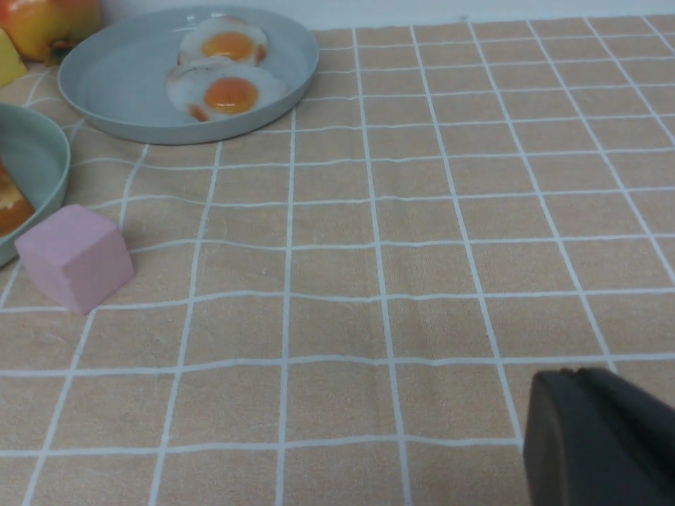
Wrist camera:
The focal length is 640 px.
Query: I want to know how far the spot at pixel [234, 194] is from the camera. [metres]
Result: 0.381m
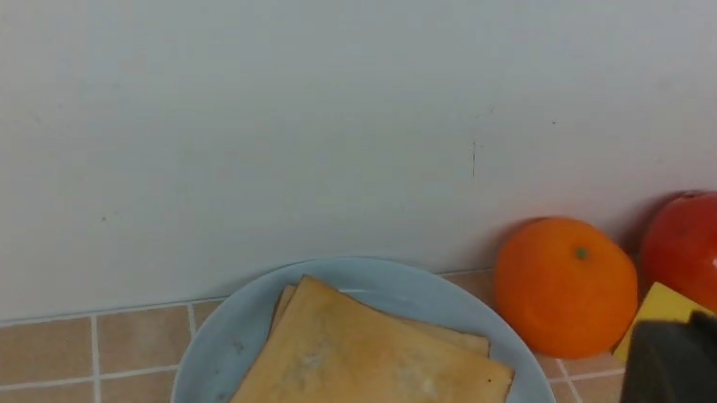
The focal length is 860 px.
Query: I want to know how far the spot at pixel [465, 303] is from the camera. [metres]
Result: 0.443m
